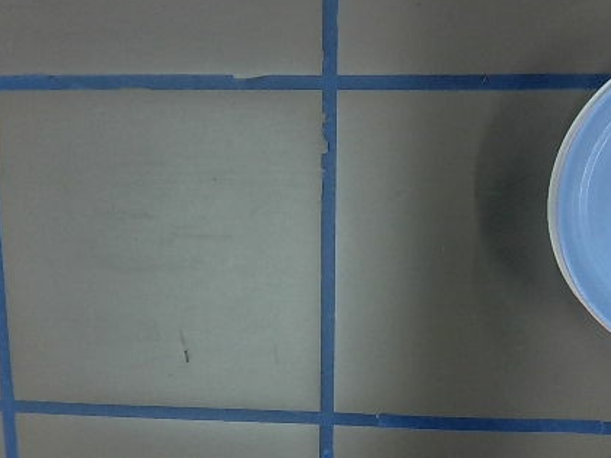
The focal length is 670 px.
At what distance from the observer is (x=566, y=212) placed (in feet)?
1.378

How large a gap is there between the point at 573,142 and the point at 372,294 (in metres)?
0.167

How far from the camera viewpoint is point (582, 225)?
42.7 centimetres

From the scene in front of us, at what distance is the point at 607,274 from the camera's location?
43.2 cm

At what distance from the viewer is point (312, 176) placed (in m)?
0.458

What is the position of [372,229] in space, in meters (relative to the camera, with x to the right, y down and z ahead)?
(0.046, 0.001, 0.460)

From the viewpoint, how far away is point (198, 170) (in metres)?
0.467

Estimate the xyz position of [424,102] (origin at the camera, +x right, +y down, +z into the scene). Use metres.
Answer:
(0.078, -0.084, 0.441)

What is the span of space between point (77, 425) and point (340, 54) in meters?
0.335

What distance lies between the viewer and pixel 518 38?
42.6 centimetres

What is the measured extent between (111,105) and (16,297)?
0.160 meters

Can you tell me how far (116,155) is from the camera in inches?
18.62

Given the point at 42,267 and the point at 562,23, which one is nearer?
the point at 562,23

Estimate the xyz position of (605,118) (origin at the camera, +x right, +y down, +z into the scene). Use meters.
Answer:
(0.186, -0.069, 0.408)

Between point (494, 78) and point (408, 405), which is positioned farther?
point (408, 405)

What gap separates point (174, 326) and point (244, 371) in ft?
0.196

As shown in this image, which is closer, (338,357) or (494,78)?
(494,78)

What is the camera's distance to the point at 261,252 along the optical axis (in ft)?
1.550

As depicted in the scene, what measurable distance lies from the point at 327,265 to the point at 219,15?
0.598ft

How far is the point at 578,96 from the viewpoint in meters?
0.427

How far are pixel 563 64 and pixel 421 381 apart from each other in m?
0.236
